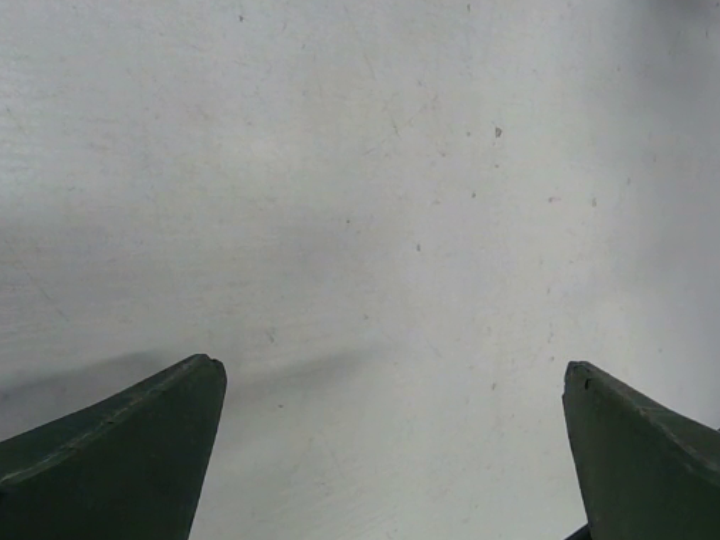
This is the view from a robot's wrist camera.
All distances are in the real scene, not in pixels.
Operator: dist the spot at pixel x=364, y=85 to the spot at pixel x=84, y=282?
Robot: 112 mm
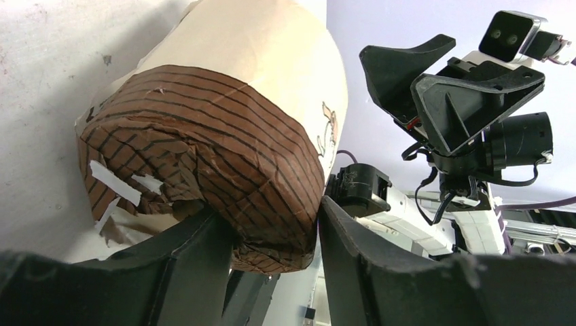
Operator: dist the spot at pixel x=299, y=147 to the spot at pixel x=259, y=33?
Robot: 51 mm
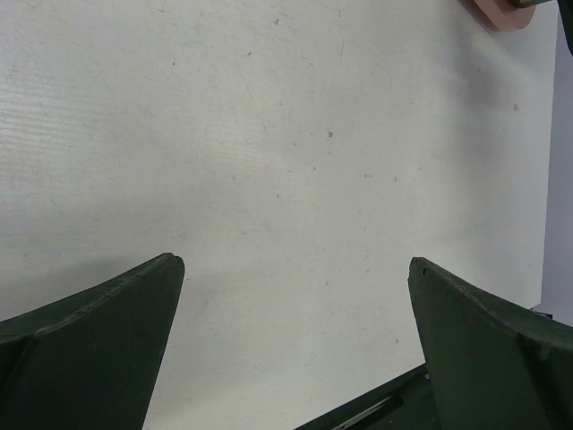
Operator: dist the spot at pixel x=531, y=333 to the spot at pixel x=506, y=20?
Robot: 495 mm
